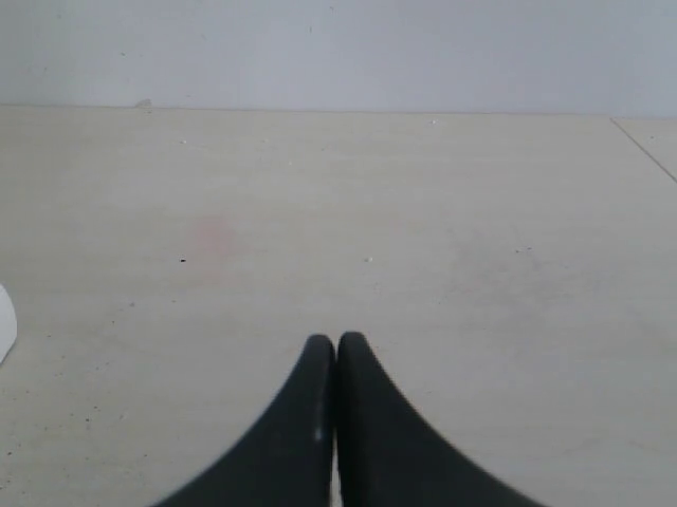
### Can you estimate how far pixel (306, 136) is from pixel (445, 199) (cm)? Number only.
19.2

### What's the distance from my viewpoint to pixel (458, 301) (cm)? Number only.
37.6

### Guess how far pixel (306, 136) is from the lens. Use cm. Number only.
60.2

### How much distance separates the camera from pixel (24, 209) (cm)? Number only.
45.8

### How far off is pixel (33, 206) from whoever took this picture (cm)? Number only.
46.3

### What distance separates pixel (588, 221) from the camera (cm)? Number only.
47.0

